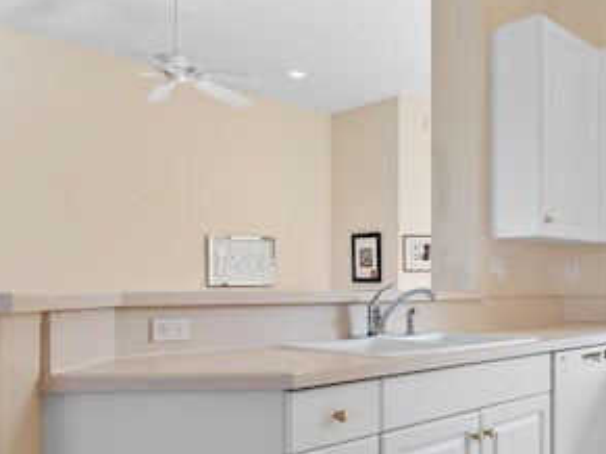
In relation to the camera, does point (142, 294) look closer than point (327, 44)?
Yes

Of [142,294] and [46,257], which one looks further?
[46,257]

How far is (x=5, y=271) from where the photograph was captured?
5.75m

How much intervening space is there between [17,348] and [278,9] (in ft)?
14.0

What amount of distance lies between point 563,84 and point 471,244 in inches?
33.3

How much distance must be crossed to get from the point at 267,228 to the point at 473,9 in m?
4.68

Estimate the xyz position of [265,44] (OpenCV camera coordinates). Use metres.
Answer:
(-0.26, -1.54, 6.07)

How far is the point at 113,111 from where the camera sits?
6.42 m

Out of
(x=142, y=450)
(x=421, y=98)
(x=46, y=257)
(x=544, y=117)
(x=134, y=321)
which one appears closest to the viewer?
(x=142, y=450)

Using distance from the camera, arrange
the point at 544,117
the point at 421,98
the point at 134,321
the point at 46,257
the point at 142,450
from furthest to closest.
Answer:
the point at 421,98, the point at 46,257, the point at 544,117, the point at 134,321, the point at 142,450

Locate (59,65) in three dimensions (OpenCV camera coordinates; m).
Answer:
(-1.92, -1.29, 6.21)

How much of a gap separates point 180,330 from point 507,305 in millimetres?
1624

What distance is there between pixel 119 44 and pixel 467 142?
4.12 metres

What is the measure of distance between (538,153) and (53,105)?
14.8 ft

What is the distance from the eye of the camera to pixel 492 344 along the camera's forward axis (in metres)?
2.00

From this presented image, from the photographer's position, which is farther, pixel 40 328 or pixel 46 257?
pixel 46 257

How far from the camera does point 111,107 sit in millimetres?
6409

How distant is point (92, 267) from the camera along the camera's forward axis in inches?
241

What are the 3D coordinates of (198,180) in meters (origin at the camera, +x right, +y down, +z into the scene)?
(-0.95, -0.43, 6.89)

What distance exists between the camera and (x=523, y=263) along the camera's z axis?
3.11 m

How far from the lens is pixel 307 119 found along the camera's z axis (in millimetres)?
7864

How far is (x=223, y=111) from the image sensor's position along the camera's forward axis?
23.6ft

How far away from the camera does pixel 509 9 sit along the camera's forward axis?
3.14 meters
